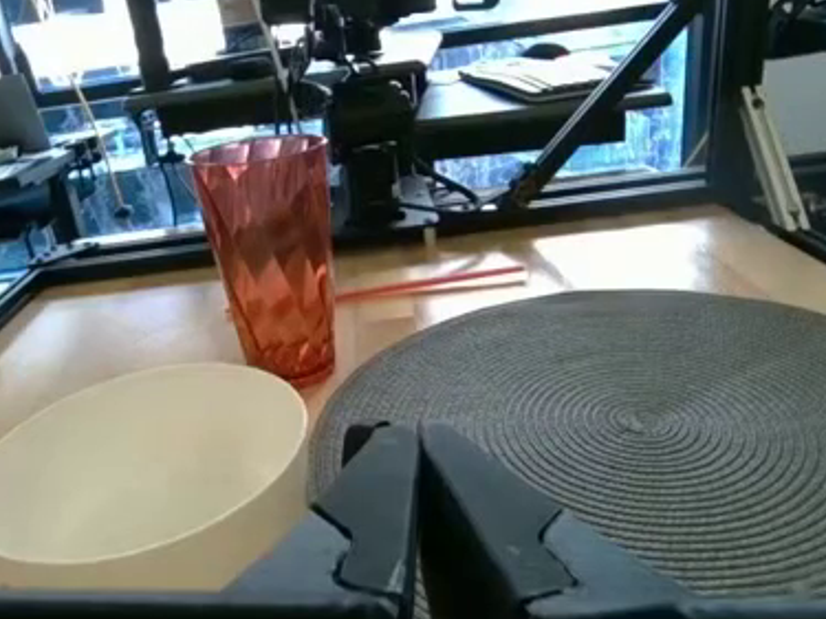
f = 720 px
How far should I advance the hand so its fingertips are level with the white bowl at (135, 494) in mm? Leave out the unit.
Answer:
245
For the fingers to point straight at the white bowl at (135, 494), how much horizontal and vertical travel is needed in mm?
Answer:
left 131, down 167
